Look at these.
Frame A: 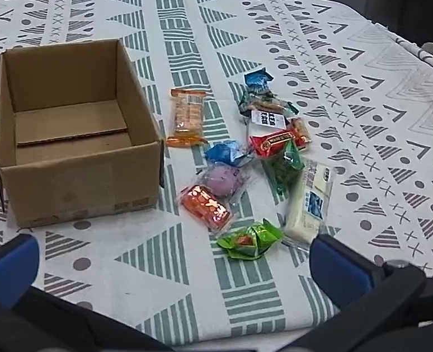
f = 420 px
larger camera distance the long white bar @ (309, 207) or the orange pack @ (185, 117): orange pack
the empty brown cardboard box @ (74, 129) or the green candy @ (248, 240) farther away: empty brown cardboard box
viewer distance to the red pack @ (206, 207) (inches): 17.5
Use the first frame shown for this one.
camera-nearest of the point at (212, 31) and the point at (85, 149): point at (85, 149)
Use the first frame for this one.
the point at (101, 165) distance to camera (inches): 14.3
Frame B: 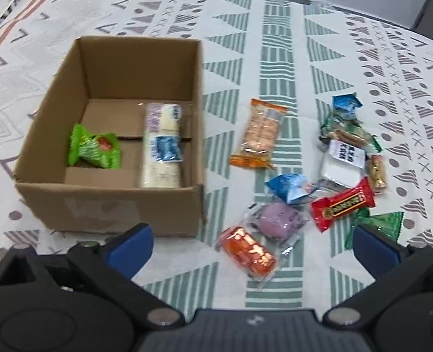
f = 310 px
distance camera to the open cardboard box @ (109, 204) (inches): 8.8
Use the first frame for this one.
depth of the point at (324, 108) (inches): 24.7
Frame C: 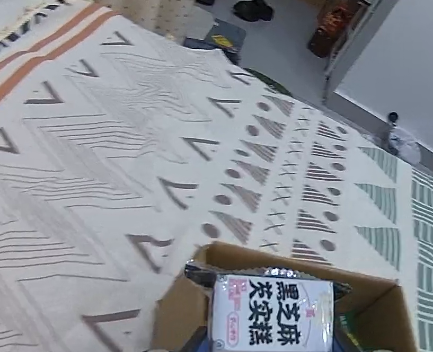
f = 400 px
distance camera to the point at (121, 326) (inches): 10.7
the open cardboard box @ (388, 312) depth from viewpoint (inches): 10.1
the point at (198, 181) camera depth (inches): 16.3
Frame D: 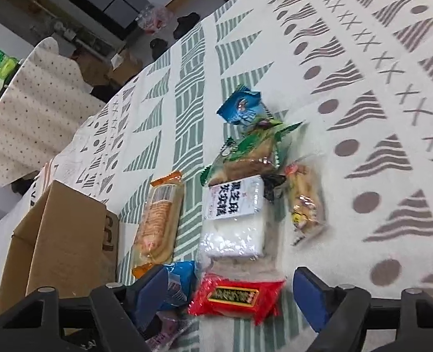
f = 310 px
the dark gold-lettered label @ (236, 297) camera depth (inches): 7.2
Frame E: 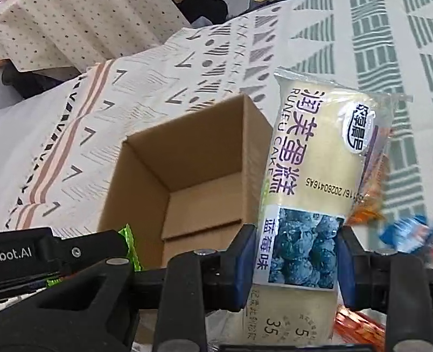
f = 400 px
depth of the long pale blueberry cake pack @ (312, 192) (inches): 5.1
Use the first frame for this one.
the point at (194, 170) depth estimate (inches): 19.8
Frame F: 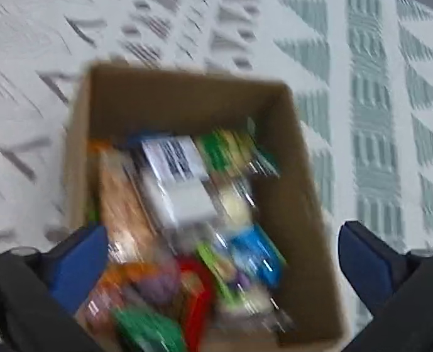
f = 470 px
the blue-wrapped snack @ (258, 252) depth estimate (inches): 12.6
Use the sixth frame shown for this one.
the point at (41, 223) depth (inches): 13.4
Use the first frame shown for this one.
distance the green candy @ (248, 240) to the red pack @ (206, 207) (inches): 2.3
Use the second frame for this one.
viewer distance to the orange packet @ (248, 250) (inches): 11.0
